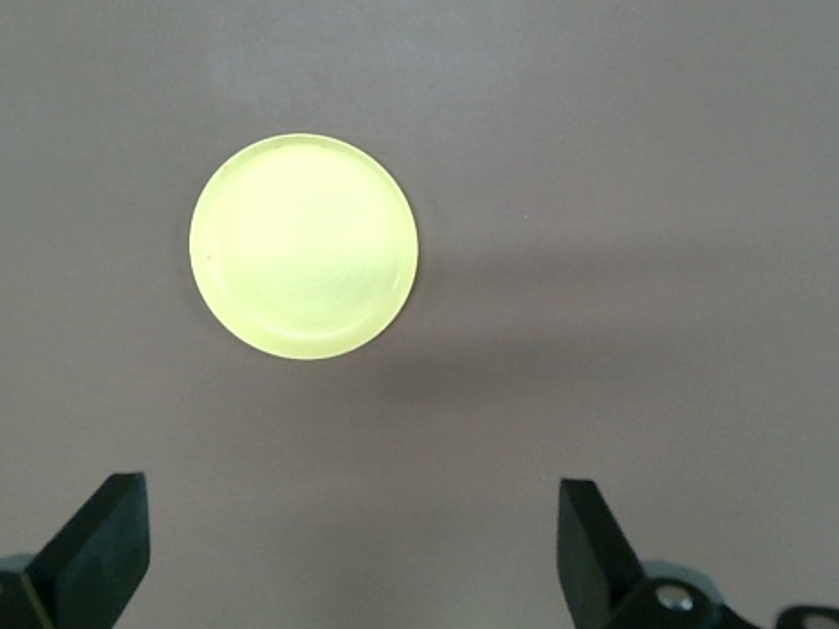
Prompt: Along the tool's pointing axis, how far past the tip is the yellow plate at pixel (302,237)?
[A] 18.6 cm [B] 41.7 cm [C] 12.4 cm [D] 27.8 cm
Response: B

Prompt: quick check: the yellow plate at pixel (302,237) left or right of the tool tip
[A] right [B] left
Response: B

